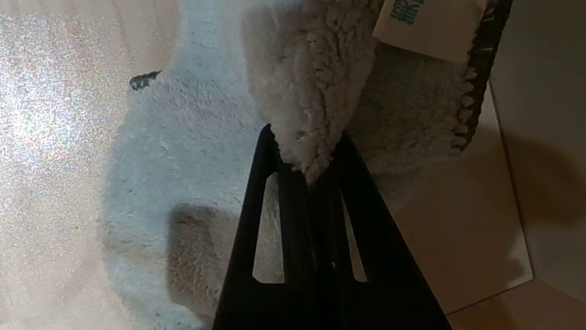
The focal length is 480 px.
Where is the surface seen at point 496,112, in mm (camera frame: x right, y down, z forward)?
(92, -24, 223)

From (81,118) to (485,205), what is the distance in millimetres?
187

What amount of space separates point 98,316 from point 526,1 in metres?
0.21

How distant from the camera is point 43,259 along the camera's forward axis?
200 millimetres

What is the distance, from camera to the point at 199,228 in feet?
0.53

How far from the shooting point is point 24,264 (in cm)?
19.8

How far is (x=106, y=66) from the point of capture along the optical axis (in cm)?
19.5

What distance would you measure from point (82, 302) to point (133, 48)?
0.366 ft

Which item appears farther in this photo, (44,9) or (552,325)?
(552,325)

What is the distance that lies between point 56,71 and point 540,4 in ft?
0.60

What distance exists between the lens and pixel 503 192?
235 millimetres

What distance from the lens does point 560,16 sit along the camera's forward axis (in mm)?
165

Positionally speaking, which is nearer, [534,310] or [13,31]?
[13,31]

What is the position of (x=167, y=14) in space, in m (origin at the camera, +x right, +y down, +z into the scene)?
(-0.052, -0.063, 0.197)

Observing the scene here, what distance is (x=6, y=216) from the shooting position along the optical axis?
0.639 ft

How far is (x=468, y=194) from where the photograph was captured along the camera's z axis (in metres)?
0.23

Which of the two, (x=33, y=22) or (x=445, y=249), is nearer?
(x=33, y=22)

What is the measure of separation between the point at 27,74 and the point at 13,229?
0.07 meters

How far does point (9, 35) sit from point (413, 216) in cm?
19.1

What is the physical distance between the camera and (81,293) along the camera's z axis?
20.5 centimetres

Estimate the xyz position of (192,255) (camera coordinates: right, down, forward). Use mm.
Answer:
(-34, 30, 160)
